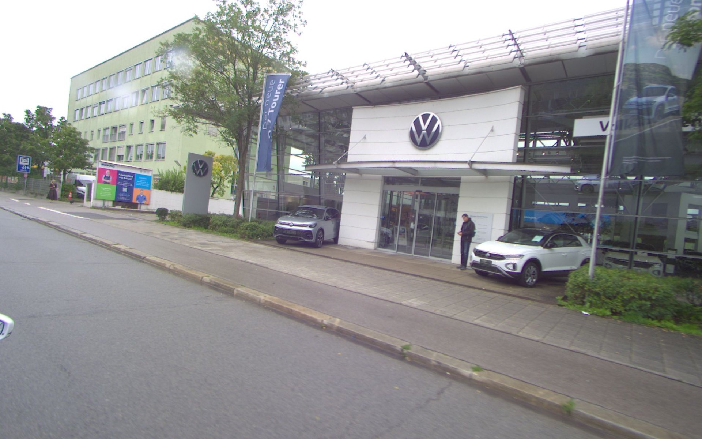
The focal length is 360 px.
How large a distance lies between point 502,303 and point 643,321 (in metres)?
2.59

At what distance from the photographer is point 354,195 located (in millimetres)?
16111

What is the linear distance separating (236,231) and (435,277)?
10200mm

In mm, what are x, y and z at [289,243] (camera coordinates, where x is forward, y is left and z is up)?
(15478, 2699, -566)

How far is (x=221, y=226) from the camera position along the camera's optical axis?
55.2 ft

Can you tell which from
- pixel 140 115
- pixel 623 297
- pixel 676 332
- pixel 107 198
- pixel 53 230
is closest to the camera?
pixel 676 332

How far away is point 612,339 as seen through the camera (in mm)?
5851

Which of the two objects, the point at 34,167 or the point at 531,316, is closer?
the point at 531,316

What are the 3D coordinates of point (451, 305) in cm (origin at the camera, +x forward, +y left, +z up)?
(710, -195, -144)

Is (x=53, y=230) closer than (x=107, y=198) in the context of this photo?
Yes

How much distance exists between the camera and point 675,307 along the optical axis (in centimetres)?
833

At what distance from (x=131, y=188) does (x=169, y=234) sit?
16.4m

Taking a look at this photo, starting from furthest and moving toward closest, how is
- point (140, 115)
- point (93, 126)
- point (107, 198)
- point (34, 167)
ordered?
point (93, 126) > point (140, 115) > point (34, 167) > point (107, 198)

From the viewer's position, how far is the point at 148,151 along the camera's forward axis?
4213cm

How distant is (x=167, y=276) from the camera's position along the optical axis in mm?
7638

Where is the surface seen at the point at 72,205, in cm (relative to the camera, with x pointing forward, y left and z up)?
(2686, 2085, 168)

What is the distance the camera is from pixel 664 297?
704cm

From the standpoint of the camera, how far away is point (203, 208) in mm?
19836

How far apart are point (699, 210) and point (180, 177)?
42.7m

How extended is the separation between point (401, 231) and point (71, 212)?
19819mm

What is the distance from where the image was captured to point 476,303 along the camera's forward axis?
7466mm

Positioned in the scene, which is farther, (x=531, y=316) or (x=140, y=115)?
(x=140, y=115)

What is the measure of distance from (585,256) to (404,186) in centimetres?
684
